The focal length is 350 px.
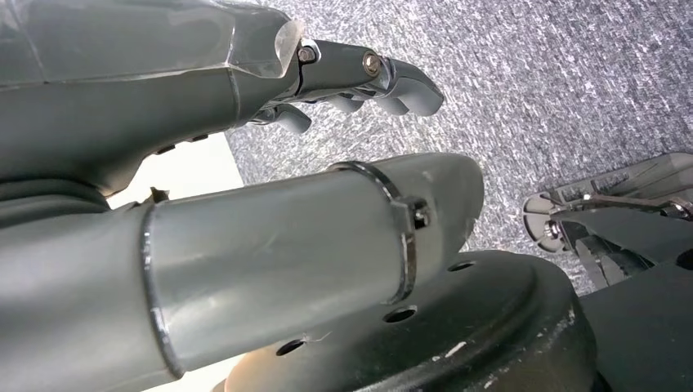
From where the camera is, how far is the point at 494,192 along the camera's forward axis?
592 mm

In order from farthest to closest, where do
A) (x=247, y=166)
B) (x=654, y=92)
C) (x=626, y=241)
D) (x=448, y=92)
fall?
1. (x=247, y=166)
2. (x=448, y=92)
3. (x=654, y=92)
4. (x=626, y=241)

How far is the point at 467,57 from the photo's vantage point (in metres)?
0.568

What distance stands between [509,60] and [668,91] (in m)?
0.196

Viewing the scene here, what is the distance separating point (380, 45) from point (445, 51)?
137 millimetres

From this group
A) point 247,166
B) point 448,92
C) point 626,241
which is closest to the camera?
point 626,241

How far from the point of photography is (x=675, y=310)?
0.126 metres

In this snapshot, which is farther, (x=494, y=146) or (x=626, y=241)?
(x=494, y=146)

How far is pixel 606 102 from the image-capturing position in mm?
461

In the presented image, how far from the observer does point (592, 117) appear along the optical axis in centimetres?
47.5

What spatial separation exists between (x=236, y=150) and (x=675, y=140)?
100.2 centimetres

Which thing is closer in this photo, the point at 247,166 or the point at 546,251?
the point at 546,251

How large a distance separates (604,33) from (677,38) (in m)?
0.072

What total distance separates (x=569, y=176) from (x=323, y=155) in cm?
51.4

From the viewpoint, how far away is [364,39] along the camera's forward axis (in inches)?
27.15

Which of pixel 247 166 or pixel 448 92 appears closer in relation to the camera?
pixel 448 92

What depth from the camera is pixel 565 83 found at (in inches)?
19.15

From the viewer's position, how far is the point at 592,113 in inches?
18.67

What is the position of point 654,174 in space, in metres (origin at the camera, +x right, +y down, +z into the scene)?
(0.378, -0.031, 0.428)

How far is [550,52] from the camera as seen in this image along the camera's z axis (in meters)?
0.491

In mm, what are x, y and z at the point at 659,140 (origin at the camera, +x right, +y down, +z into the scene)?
(389, -74, 435)

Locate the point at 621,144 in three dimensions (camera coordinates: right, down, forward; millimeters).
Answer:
(362, -72, 460)

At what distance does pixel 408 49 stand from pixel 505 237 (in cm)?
37.3
